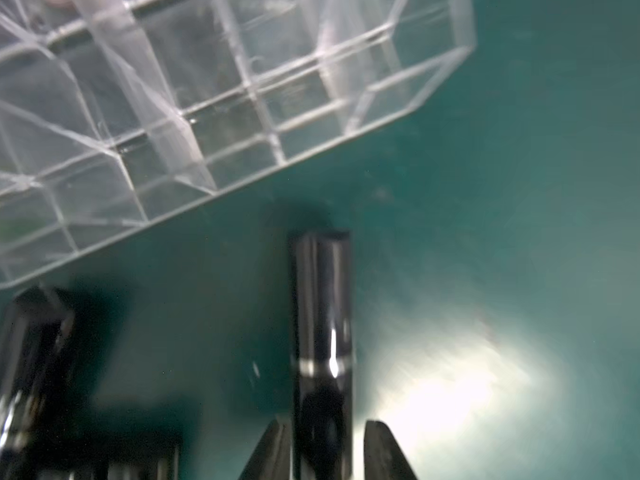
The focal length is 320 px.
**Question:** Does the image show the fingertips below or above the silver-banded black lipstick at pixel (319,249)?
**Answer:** below

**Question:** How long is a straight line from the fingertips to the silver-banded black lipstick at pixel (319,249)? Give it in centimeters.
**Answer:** 5.4

